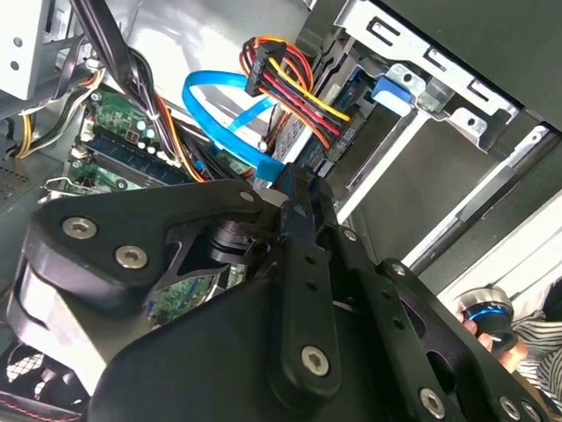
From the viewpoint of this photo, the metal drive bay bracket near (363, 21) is 0.122 m away.
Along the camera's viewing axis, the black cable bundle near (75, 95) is 0.285 m out.
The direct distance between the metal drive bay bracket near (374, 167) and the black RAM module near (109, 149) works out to 0.231 m.
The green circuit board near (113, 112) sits 0.299 m from the camera.
